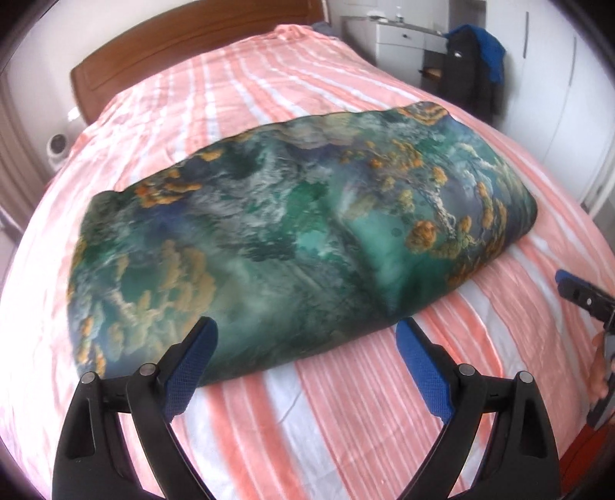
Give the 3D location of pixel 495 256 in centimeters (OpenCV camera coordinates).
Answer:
(20.7, 0.2, 19.7)

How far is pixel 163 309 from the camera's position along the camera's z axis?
148 millimetres

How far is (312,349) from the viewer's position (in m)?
0.159

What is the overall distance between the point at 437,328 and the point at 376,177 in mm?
149

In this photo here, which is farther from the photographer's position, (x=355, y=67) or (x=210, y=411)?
(x=355, y=67)

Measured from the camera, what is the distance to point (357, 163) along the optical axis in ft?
0.715

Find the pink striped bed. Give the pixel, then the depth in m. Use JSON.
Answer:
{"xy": [365, 403], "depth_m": 0.157}

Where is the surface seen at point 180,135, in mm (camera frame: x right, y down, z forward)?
(-339, -322, 520)

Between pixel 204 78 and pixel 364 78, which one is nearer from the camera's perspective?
pixel 364 78

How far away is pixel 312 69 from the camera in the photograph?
0.778 metres

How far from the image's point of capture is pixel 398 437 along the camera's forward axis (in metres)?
0.134

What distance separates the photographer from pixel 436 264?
16.7cm

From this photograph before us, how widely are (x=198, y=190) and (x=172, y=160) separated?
0.328m

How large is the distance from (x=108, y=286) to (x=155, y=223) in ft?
0.250

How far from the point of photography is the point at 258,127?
266 mm

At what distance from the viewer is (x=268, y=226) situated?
187mm

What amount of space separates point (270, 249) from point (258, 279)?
25 millimetres

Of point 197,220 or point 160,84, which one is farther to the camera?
point 160,84
